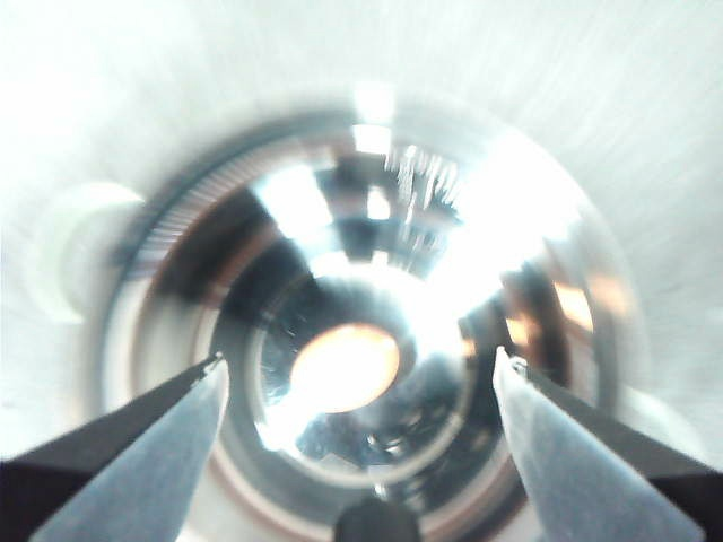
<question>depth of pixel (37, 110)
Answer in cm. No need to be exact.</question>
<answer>Roughly 38 centimeters.</answer>
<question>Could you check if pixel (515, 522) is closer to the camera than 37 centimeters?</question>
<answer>Yes.</answer>
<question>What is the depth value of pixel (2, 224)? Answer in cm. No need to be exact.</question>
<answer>Roughly 37 centimeters.</answer>
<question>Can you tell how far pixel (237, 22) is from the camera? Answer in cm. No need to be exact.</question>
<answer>Roughly 38 centimeters.</answer>
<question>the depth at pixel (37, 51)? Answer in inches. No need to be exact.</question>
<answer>Roughly 15 inches.</answer>
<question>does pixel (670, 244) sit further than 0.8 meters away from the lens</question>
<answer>No.</answer>
